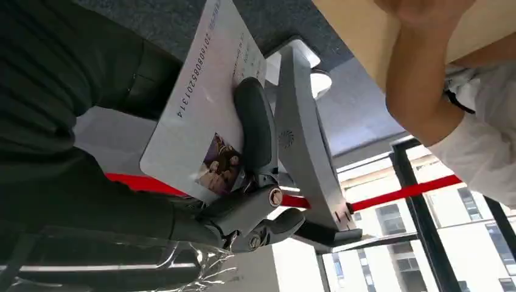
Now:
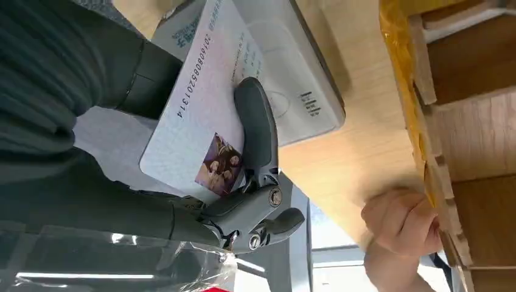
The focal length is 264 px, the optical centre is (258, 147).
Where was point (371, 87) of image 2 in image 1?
out of view
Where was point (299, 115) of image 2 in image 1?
out of view
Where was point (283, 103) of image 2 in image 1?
out of view
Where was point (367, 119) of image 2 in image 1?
out of view
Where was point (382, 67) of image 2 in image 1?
out of view
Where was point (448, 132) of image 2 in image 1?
out of view
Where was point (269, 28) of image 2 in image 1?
out of view
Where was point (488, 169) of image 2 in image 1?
out of view
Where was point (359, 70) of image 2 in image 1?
out of view
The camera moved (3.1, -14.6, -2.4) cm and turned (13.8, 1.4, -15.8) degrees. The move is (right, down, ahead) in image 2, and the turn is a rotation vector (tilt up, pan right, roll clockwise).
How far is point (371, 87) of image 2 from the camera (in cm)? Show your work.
In image 1: out of view, so can't triangulate
Depth ≈ 21.0 cm
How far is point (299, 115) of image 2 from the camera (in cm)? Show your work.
In image 1: out of view, so can't triangulate
Depth ≈ 19.3 cm
